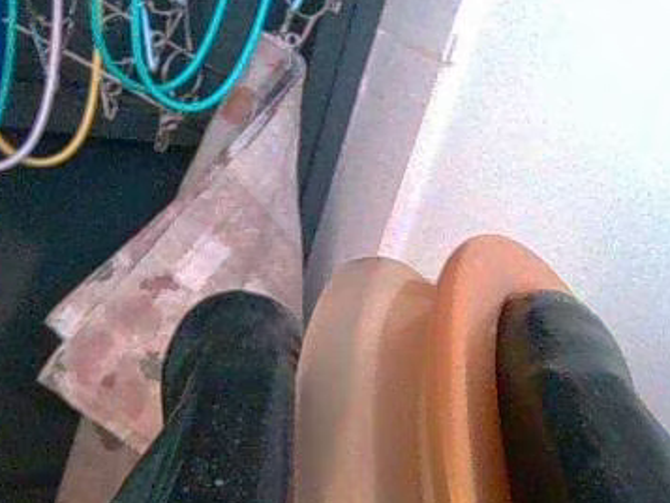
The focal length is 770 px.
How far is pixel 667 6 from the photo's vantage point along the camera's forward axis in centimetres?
40.8

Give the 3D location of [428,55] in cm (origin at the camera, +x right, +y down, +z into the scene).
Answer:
(6.5, -13.6, 53.3)

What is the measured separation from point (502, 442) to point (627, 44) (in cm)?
40.3

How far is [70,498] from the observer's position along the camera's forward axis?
1.777 ft

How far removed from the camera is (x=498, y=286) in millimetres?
98

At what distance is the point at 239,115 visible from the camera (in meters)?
0.498

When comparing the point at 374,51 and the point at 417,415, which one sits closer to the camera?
the point at 417,415

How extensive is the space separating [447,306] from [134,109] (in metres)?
0.397

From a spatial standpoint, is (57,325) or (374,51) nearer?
(57,325)

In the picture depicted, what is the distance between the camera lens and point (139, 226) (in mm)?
504

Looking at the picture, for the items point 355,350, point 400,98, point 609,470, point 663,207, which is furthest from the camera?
point 400,98

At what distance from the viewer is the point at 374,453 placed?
74 millimetres

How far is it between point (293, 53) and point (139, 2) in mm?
118

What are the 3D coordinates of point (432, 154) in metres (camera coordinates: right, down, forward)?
(0.068, -0.067, 0.531)

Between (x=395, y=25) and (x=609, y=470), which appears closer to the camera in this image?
(x=609, y=470)

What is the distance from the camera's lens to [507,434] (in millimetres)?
73

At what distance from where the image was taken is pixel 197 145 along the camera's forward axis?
0.491m

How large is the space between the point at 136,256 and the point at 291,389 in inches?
16.72

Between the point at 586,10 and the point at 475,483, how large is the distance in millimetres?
435

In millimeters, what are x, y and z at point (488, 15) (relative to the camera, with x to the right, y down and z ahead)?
(101, -153, 501)

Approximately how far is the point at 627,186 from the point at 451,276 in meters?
0.354

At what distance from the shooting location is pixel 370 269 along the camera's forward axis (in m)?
0.102

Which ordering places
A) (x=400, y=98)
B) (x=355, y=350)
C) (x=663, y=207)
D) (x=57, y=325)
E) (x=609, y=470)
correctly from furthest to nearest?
(x=400, y=98)
(x=57, y=325)
(x=663, y=207)
(x=355, y=350)
(x=609, y=470)
